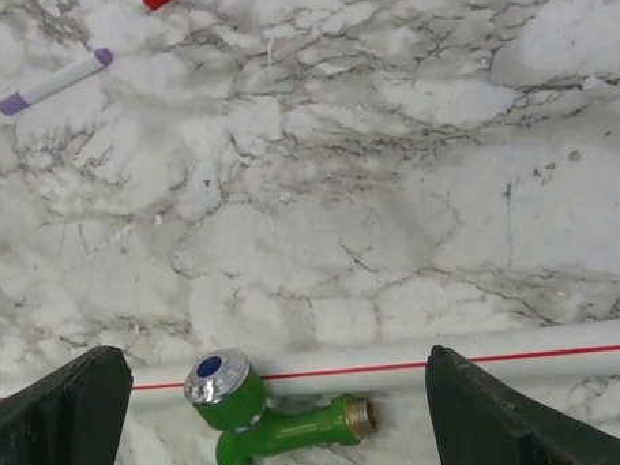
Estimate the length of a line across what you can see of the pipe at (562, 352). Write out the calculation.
Actual span ≈ 2.3 cm
Edge pixels: (560, 325), (564, 376)
Span in pixels = √((564 - 560)² + (376 - 325)²) = 51 px
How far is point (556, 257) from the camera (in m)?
0.29
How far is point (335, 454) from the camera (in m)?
0.34
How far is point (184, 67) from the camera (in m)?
0.41
